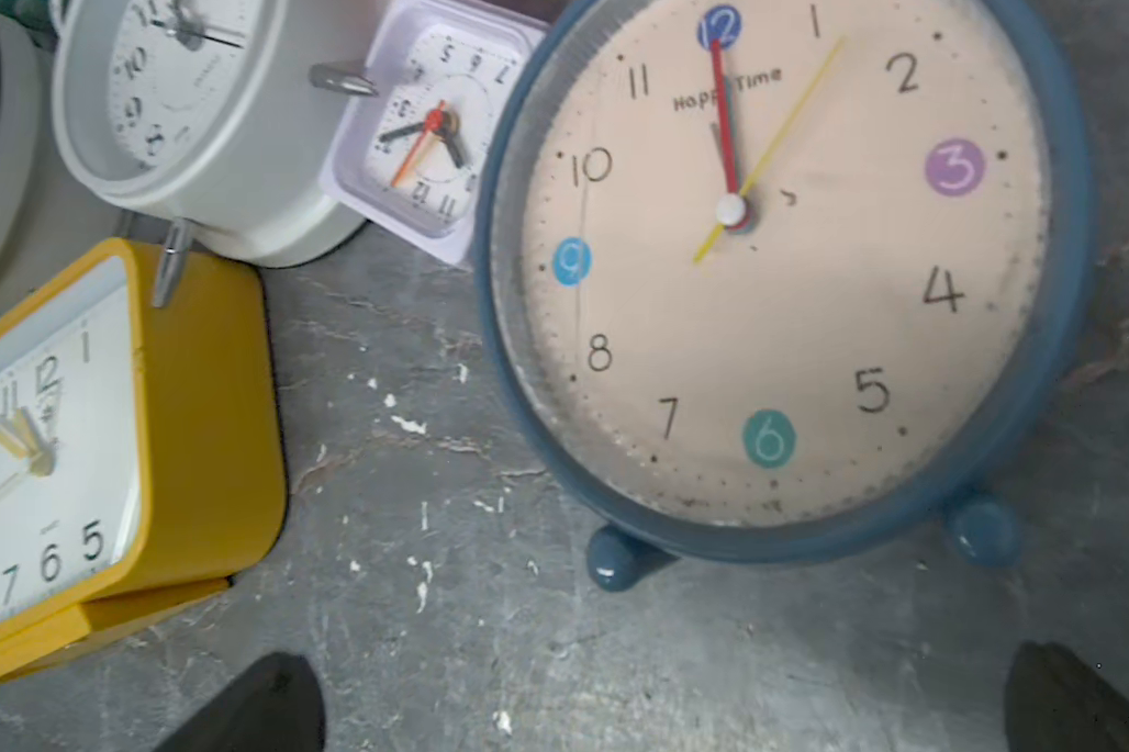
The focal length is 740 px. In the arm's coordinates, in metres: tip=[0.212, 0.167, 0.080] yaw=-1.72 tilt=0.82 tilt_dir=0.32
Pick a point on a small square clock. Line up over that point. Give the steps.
Small square clock: at (429, 122)
Spot straight below the gripper: (810, 602)
Error right in the picture ≈ -0.088 m
Error up in the picture ≈ 0.106 m
Picture right, in the arm's axes = (cos(yaw), sin(yaw)) = (cos(-1.72), sin(-1.72)) = (-0.149, -0.989)
Picture up, in the arm's axes = (-sin(yaw), cos(yaw)) = (0.989, -0.149)
Move = error right × picture right + error up × picture up = -0.088 × (-0.149, -0.989) + 0.106 × (0.989, -0.149) = (0.118, 0.071) m
New position = tip + move = (0.212, 0.167) + (0.118, 0.071) = (0.330, 0.238) m
Length of the move = √(0.118² + 0.071²) = 0.138 m
Already lined up (within 0.02 m)? 0.138 ≥ 0.02, so no
